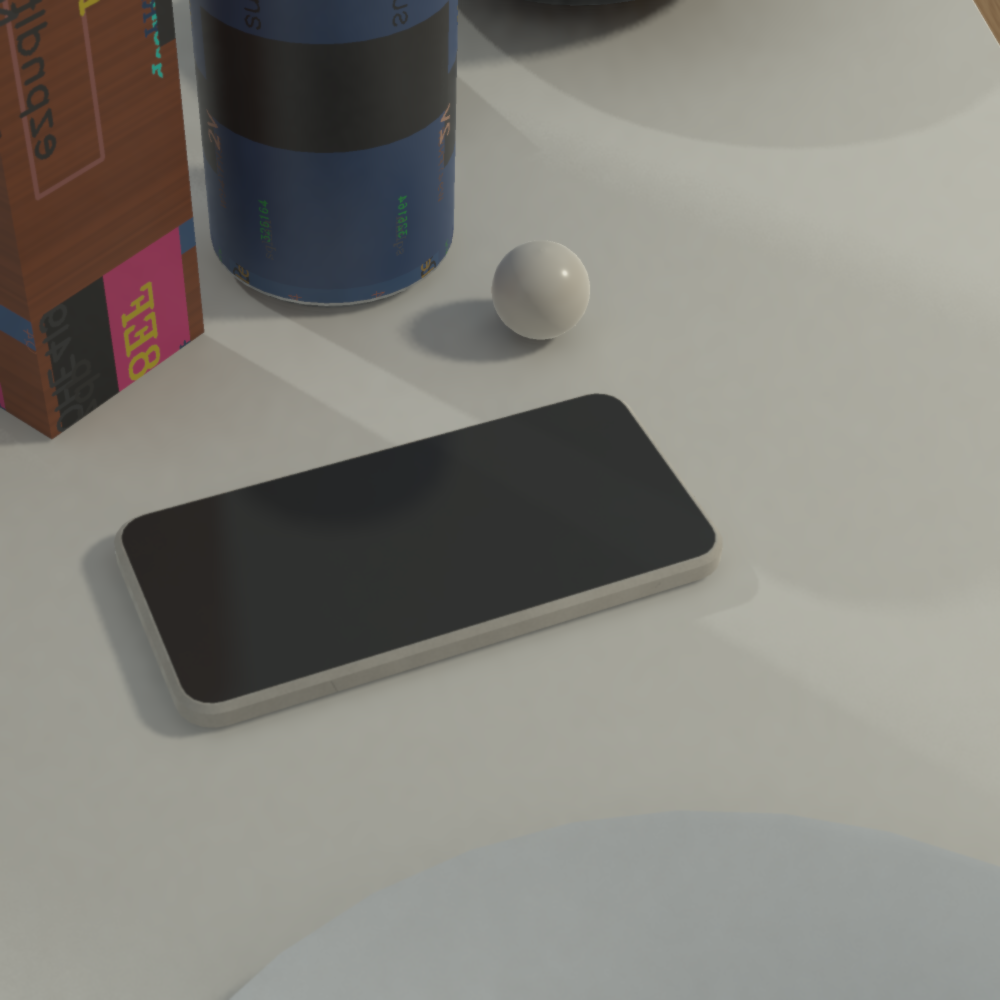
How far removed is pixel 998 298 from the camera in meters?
0.581

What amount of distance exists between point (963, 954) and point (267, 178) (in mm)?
279

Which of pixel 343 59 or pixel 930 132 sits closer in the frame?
pixel 343 59

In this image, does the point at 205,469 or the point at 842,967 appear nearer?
the point at 842,967

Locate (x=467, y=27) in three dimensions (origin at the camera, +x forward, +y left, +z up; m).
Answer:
(0.682, 0.012, 0.168)

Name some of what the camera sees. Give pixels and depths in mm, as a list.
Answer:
- ball (540, 289): 540 mm

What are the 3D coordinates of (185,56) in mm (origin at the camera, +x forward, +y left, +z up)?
(662, 108, 153)

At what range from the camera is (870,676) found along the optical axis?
47.2 centimetres

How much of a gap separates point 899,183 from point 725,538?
177 millimetres

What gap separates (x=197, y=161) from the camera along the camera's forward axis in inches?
24.34

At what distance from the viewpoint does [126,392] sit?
53.8 centimetres

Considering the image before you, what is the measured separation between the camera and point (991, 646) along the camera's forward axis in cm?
48.1

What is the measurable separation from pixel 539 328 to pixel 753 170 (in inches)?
4.77

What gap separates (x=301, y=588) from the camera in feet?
1.561

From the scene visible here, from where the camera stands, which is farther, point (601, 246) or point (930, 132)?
point (930, 132)

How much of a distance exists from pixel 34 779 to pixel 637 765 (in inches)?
5.50

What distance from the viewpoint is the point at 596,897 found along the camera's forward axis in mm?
405

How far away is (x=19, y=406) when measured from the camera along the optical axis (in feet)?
1.716
